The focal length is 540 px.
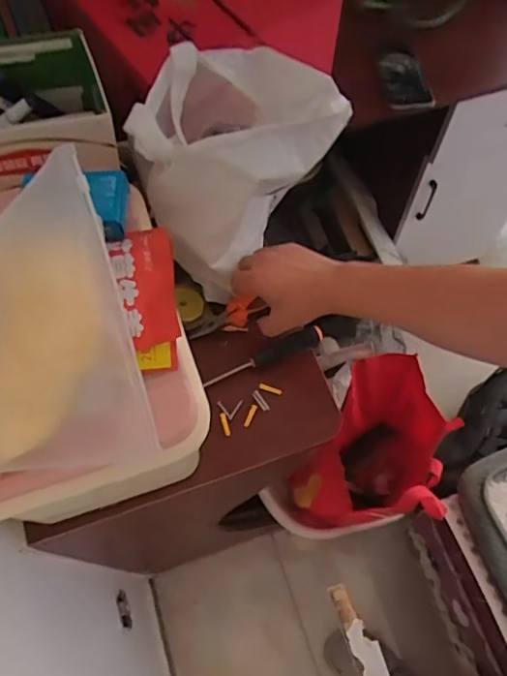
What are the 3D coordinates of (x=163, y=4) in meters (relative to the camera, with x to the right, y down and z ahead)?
(-0.123, -0.453, 0.733)

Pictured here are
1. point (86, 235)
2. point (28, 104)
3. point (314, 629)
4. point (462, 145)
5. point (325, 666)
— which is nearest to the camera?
point (86, 235)

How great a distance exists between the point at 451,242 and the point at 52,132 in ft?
3.961

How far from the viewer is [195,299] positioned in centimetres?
72.0

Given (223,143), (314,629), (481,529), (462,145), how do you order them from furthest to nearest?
(314,629)
(462,145)
(481,529)
(223,143)

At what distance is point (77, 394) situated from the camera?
0.422 metres

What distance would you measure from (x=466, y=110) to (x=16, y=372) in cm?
88.7

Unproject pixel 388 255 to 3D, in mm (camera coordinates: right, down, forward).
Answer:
(332, -204, 1327)

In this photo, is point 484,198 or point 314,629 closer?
point 484,198

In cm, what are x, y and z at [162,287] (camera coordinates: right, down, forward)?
(-8.3, -4.6, 49.0)

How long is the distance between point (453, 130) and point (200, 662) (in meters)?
1.291

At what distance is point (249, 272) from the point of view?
63.8cm

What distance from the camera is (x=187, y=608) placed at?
136.8cm

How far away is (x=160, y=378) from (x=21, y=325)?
11.6 centimetres

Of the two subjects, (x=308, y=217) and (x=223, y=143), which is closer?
(x=223, y=143)

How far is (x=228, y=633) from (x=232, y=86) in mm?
1272

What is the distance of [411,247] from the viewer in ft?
4.471

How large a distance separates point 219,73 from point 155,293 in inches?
11.56

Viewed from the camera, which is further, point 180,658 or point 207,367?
point 180,658

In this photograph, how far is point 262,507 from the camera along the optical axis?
1075 mm

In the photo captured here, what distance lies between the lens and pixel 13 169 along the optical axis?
22.76 inches

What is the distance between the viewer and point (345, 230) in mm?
1337

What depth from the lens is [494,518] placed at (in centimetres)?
96.0
